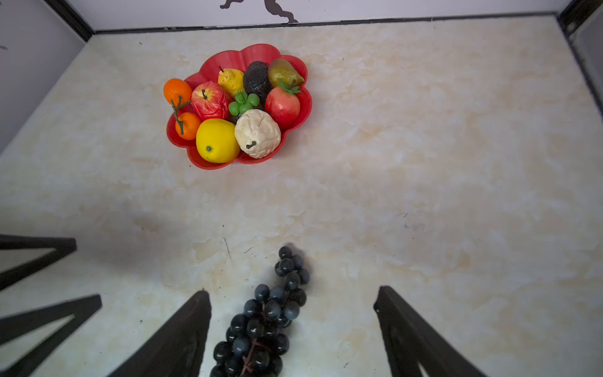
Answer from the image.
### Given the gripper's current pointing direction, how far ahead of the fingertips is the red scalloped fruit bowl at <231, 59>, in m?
Close to 0.407 metres.

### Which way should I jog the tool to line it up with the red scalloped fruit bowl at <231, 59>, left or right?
Should be left.

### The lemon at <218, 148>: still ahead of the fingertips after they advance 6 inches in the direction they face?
Yes

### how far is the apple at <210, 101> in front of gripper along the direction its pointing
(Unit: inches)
11.9 inches ahead.

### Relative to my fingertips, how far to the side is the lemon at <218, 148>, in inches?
My estimate is 4.3 inches to the left.

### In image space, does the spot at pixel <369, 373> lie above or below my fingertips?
The spot at pixel <369, 373> appears below the fingertips in the frame.

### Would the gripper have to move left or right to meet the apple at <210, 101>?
Left, no doubt.

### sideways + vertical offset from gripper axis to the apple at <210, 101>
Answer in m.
Move 0.140 metres to the left and 0.042 metres up.

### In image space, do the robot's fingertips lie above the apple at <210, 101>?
No.

